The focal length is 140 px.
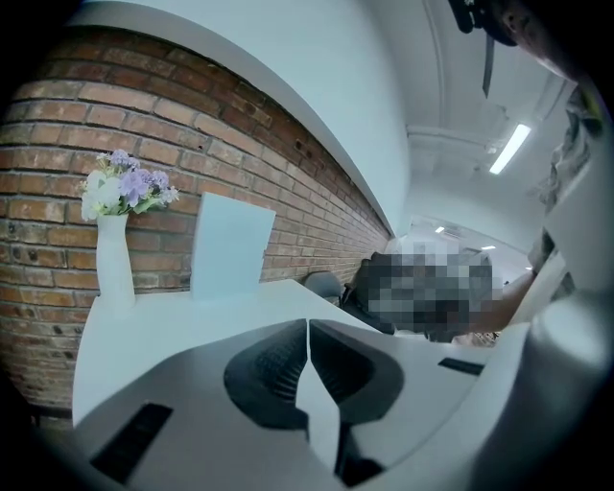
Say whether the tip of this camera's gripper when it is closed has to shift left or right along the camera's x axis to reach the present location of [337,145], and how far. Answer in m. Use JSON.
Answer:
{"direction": "right", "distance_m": 0.126}

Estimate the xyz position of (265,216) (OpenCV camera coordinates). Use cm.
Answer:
(-14.2, -10.4, 48.5)

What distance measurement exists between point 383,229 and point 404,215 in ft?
4.021

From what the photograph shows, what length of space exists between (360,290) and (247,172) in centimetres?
155.0

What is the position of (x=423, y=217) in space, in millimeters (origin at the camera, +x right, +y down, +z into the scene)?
(2581, -648, 2673)

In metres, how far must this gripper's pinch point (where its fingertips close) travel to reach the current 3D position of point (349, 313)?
1.291

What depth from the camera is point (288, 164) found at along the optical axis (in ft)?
1.830

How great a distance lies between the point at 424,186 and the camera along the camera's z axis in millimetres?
2655

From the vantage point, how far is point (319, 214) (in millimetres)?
823

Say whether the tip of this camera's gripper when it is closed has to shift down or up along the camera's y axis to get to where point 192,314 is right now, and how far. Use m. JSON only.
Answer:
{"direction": "down", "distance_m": 0.135}

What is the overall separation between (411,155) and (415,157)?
221mm

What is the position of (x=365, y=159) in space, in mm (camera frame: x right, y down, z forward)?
(345, -514, 751)

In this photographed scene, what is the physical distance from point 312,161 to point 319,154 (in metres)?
0.070

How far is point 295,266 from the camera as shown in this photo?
0.797 m

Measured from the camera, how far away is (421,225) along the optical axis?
374.5cm

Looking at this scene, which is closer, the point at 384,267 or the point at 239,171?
the point at 239,171

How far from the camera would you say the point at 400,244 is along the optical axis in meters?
3.147

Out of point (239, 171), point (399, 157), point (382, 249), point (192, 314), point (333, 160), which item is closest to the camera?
point (192, 314)

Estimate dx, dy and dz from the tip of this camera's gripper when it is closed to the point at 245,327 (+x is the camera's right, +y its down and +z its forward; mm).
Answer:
(-179, 173, 248)

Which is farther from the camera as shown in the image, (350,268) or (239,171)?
(350,268)

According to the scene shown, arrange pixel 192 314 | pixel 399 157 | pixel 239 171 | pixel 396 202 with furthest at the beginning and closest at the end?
pixel 396 202, pixel 399 157, pixel 239 171, pixel 192 314

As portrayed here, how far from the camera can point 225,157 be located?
37.6 cm

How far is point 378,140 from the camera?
2.721ft

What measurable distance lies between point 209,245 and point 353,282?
1650 millimetres

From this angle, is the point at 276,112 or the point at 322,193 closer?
the point at 276,112

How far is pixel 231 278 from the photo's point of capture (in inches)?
17.97

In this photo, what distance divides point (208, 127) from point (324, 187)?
0.617 m
